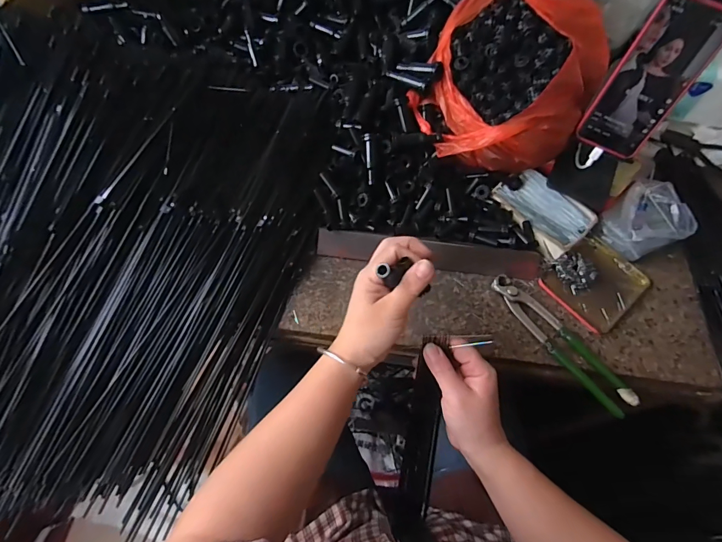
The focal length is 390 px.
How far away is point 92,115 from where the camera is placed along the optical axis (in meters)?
0.46

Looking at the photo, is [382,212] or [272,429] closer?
[272,429]

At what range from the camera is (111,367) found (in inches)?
15.72

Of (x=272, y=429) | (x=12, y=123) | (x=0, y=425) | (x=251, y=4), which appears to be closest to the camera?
(x=272, y=429)

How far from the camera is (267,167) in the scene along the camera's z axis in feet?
1.66

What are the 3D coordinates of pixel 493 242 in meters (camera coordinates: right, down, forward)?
(0.173, -0.037, 0.510)

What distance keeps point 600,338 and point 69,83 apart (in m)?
0.71

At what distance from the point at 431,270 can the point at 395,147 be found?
25.4 centimetres

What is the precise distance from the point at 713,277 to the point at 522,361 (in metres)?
0.30

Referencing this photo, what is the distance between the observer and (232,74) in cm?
56.0

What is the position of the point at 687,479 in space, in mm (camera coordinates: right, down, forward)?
(885, 565, 1062)

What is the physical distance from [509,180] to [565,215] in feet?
0.29

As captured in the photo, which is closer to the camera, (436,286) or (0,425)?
(0,425)

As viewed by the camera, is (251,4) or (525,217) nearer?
(525,217)

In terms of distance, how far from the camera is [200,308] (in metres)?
0.44

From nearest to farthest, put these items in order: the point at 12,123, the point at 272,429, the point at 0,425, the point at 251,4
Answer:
the point at 272,429 < the point at 0,425 < the point at 12,123 < the point at 251,4

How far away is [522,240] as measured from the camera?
51.6cm

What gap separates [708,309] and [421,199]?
0.39m

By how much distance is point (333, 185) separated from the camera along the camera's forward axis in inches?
20.22

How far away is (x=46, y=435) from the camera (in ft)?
1.20

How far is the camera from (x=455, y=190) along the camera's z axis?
52.7 centimetres

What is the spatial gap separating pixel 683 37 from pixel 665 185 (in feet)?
0.65

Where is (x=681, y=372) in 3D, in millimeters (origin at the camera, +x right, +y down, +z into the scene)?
(380, 120, 464)
